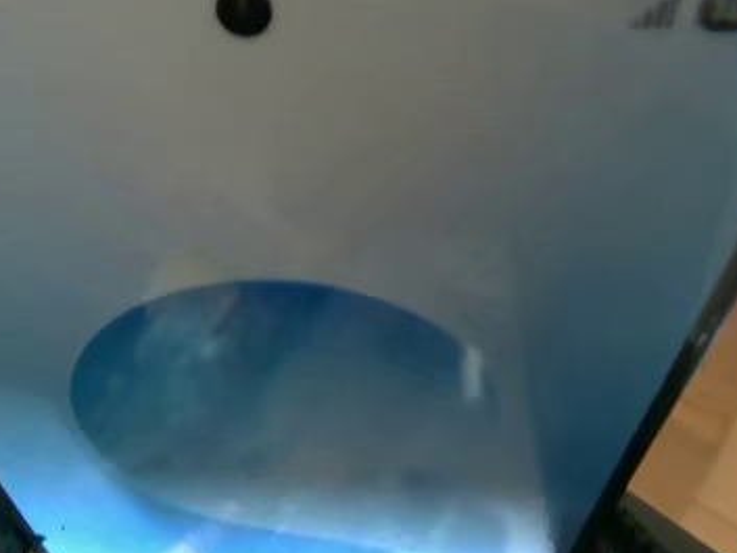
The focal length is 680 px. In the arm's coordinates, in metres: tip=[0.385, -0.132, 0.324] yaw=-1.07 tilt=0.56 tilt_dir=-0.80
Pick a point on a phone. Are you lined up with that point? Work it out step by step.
Phone: at (289, 195)
Spot straight below the gripper: (299, 511)
Gap right in the picture ≈ -0.012 m
Gap up in the picture ≈ 0.049 m
Picture right, in the arm's axes = (cos(yaw), sin(yaw)) = (cos(-1.07), sin(-1.07)) = (0.480, -0.877)
Picture up, in the arm's axes = (-sin(yaw), cos(yaw)) = (0.877, 0.480)
Move = gap right × picture right + gap up × picture up = -0.012 × (0.480, -0.877) + 0.049 × (0.877, 0.480) = (0.037, 0.034) m
Goal = tip + move = (0.385, -0.132) + (0.037, 0.034) = (0.422, -0.098) m
Length of the move = √(0.037² + 0.034²) = 0.050 m
Lined up (within 0.02 m)? 0.050 ≥ 0.02, so no
